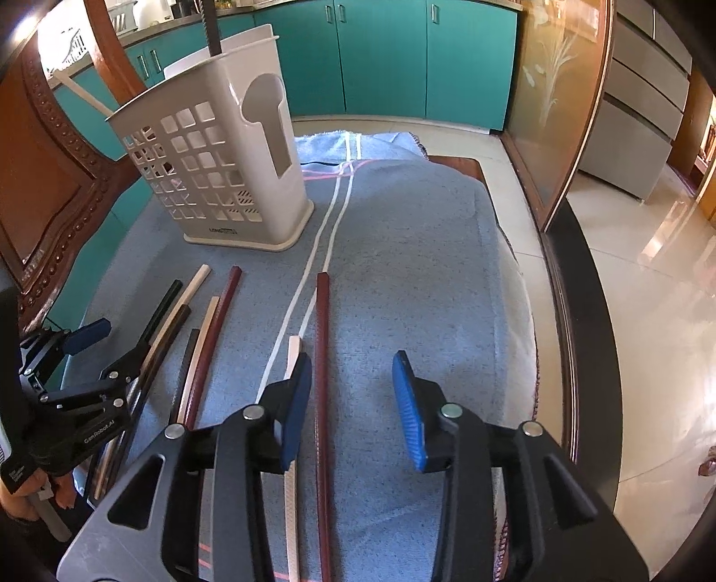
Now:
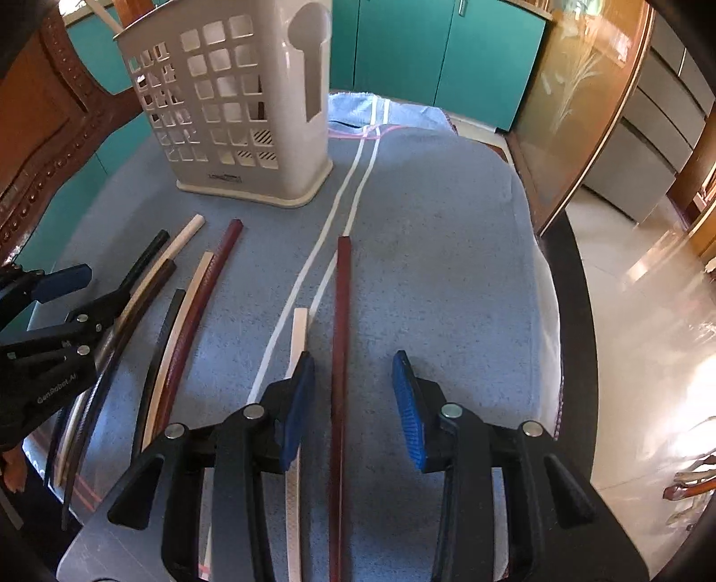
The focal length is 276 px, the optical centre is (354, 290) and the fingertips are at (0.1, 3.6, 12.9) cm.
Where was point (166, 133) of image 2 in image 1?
[167, 196]
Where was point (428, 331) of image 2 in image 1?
[396, 345]
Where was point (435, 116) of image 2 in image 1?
[405, 142]
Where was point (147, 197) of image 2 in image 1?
[158, 250]
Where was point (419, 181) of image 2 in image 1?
[386, 211]
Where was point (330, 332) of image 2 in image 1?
[313, 354]
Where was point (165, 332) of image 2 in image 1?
[185, 366]
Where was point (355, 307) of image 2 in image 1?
[333, 331]
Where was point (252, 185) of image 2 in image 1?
[245, 235]
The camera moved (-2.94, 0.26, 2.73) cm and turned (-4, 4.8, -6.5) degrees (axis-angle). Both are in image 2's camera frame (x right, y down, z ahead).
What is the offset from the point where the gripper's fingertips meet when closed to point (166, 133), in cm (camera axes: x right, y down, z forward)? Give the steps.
In image 1: (167, 196)
Lens distortion: too large to triangulate
Depth ≈ 14.2 cm
Right of the camera ≈ -13.7 cm
Down from the camera ≈ -11.5 cm
From the fingertips = (right, down, depth) - fingertips = (-13.7, -11.5, 14.2) - (0.1, 3.6, 12.9) = (-13.8, -15.1, 1.3) cm
Between the fingers? no
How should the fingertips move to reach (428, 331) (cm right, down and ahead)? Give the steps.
In image 1: (396, 345)
Lens distortion: small
With the camera's turn undone = (396, 345) rotated by (4, -4.8, 6.5) degrees = (367, 328)
Parallax in x = 367 - 428 = -61 px
Pixels from centre = 367 - 354 = 13 px
Depth = (focal length * move right - pixels from centre * move ahead) / parallax = (276 * (-2.94) - 13 * 2.73) / (-61) = (-811.44 - 35.49) / (-61) = -846.93 / (-61) = 13.9 cm
Right of the camera ≈ 3.9 cm
Down from the camera ≈ 2.1 cm
From the fingertips = (right, down, depth) - fingertips = (3.9, 2.1, 13.9) - (0.1, 3.6, 12.9) = (3.8, -1.5, 1.0) cm
Between the fingers? maybe
